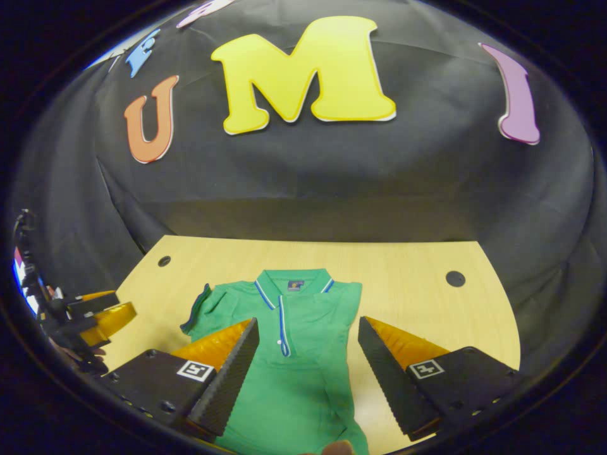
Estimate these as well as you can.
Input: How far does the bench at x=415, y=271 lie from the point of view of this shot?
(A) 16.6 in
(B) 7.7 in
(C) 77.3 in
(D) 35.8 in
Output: (A) 16.6 in
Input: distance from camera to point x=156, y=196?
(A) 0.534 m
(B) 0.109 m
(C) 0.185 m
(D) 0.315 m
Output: (A) 0.534 m
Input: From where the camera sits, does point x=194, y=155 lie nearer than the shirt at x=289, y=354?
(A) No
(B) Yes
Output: (A) No
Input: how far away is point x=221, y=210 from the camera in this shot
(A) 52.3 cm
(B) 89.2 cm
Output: (A) 52.3 cm
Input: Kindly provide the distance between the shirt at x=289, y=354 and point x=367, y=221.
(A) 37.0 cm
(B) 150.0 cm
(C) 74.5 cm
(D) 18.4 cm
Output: (A) 37.0 cm
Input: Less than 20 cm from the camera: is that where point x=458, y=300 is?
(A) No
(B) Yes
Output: (A) No
